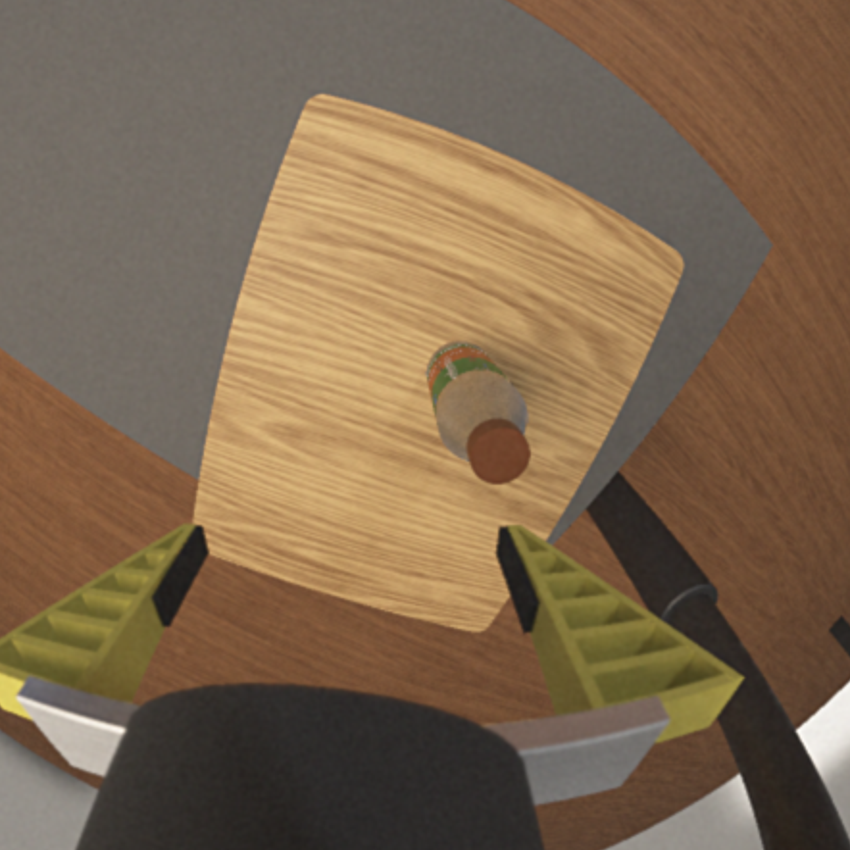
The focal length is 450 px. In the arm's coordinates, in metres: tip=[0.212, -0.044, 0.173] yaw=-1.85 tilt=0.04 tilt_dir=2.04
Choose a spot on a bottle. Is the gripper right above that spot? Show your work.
Bottle: at (479, 412)
Spot straight below the gripper: (381, 351)
Offset right in the image ≈ 0.055 m
Offset up in the image ≈ -0.004 m
Image right, in the arm's axes = (cos(yaw), sin(yaw)) = (cos(-1.85), sin(-1.85)) = (-0.276, -0.961)
Image up, in the arm's axes = (-sin(yaw), cos(yaw)) = (0.961, -0.276)
Move = offset right · image right + offset up · image up = 0.055 · (-0.276, -0.961) + (-0.004) · (0.961, -0.276) = (-0.019, -0.052) m
Target = tip + move = (0.212, -0.044) + (-0.019, -0.052) = (0.193, -0.096) m
Length of the move = √((-0.019)² + (-0.052)²) = 0.055 m
Lined up (within 0.02 m)? 0.055 ≥ 0.02, so no
